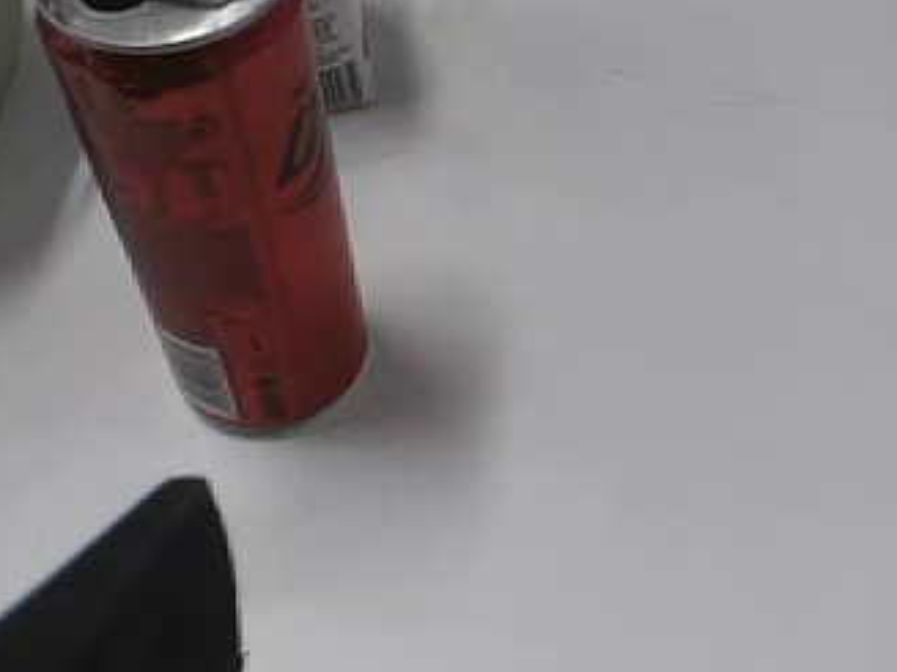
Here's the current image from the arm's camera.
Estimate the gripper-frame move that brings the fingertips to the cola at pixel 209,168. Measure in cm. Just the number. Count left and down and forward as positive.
[7.9, 2.0, 17.7]

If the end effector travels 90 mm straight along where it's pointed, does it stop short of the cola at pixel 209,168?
yes

